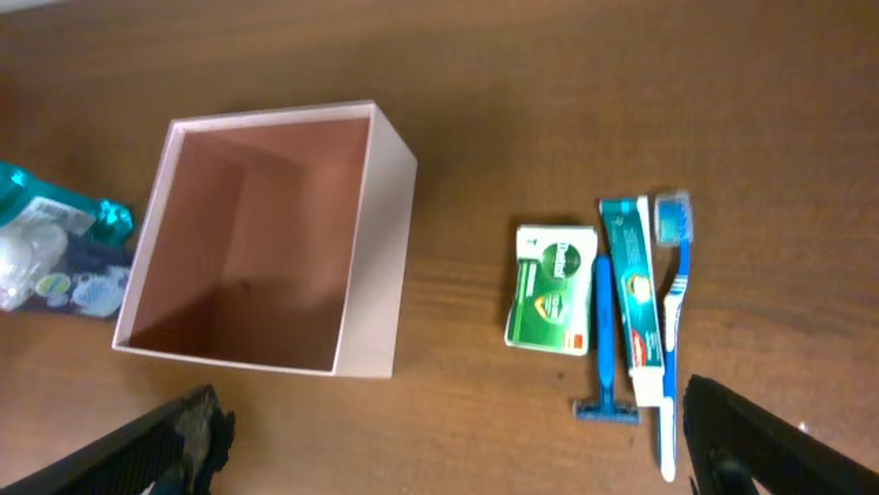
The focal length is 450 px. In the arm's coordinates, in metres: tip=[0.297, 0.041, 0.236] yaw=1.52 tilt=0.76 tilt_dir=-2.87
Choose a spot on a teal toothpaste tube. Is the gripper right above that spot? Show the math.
Teal toothpaste tube: pixel (624, 212)
Spot straight below the gripper: (533, 388)
Error right in the image ≈ 0.073 m
Error up in the image ≈ 0.125 m
Image right, in the arm's axes = (cos(yaw), sin(yaw)) = (cos(1.52), sin(1.52)) = (0.051, 0.999)
Image up, in the arm's axes = (-sin(yaw), cos(yaw)) = (-0.999, 0.051)
Move = error right × image right + error up × image up = 0.073 × (0.051, 0.999) + 0.125 × (-0.999, 0.051) = (-0.121, 0.079) m
New position = tip + move = (0.297, 0.041) + (-0.121, 0.079) = (0.176, 0.120) m
Length of the move = √((-0.121)² + 0.079²) = 0.145 m
Lined up (within 0.02 m)? 0.145 ≥ 0.02, so no
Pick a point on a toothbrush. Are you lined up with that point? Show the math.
Toothbrush: pixel (673, 213)
Spot straight below the gripper: (533, 388)
Error right in the image ≈ 0.104 m
Error up in the image ≈ 0.119 m
Image right, in the arm's axes = (cos(yaw), sin(yaw)) = (cos(1.52), sin(1.52)) = (0.051, 0.999)
Image up, in the arm's axes = (-sin(yaw), cos(yaw)) = (-0.999, 0.051)
Move = error right × image right + error up × image up = 0.104 × (0.051, 0.999) + 0.119 × (-0.999, 0.051) = (-0.114, 0.110) m
New position = tip + move = (0.297, 0.041) + (-0.114, 0.110) = (0.183, 0.151) m
Length of the move = √((-0.114)² + 0.110²) = 0.158 m
Lined up (within 0.02 m)? 0.158 ≥ 0.02, so no
